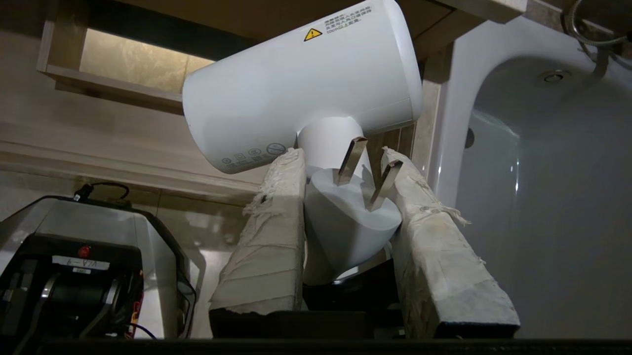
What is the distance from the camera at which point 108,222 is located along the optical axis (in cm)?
78.4

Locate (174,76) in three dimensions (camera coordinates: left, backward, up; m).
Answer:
(0.366, -0.812, 0.262)

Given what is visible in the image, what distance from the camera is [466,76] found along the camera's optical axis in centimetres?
68.3

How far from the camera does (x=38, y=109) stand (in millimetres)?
713

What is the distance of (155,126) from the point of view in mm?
783

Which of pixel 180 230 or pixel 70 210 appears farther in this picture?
pixel 180 230

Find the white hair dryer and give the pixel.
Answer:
(301, 84)

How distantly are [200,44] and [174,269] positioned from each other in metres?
0.611

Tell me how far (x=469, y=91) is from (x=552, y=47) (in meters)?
0.253

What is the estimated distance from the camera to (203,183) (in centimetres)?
81.5

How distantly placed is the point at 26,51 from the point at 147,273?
58.9cm

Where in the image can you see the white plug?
(350, 216)

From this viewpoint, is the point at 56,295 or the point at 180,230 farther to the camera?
the point at 180,230

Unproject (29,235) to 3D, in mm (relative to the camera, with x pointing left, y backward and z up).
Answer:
(669, -732, -133)

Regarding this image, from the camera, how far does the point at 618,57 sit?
78.2cm

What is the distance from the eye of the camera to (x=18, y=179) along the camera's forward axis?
0.891 meters

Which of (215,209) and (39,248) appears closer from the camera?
(39,248)

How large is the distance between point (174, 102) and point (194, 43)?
0.186 m

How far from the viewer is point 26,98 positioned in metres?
0.706
